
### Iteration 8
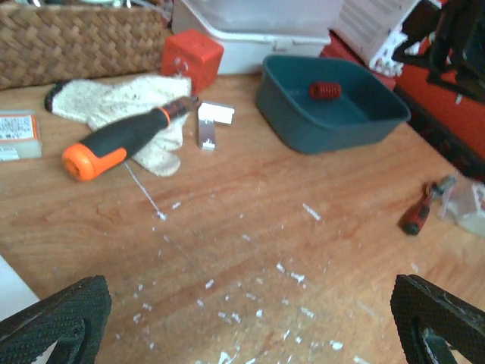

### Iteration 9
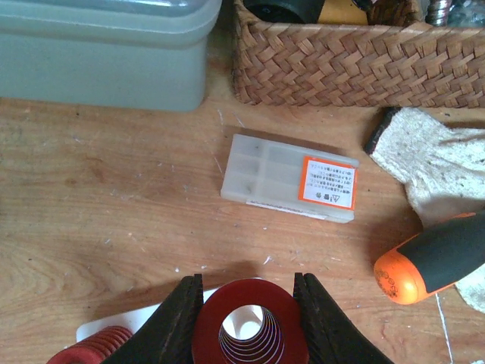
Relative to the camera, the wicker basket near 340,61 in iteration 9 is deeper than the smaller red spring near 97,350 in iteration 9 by 5.8 centimetres.
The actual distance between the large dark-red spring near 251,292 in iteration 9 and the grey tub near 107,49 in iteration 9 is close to 14.3 centimetres.

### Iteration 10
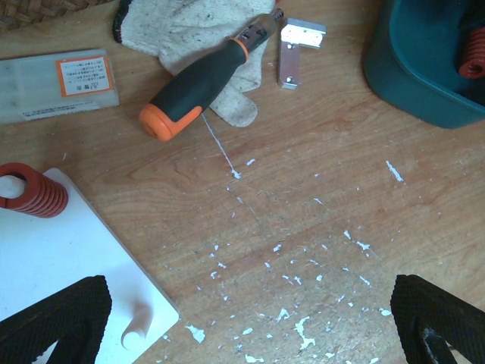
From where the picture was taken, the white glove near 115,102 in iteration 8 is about 33.8 centimetres away.
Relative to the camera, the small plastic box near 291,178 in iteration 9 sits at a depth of 21.5 centimetres.
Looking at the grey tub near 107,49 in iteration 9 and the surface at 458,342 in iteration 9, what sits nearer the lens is the grey tub near 107,49 in iteration 9.
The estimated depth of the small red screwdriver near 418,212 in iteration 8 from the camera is 39.6 centimetres.
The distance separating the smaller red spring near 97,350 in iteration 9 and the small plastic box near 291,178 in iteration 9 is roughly 15.2 centimetres.
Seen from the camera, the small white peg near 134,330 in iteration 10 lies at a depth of 17.5 centimetres.
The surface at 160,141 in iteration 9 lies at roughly 23.2 centimetres from the camera.
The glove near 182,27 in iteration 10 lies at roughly 28.7 centimetres from the camera.
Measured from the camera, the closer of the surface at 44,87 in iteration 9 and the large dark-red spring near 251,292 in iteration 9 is the large dark-red spring near 251,292 in iteration 9.
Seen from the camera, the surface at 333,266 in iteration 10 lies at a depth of 28.2 centimetres.
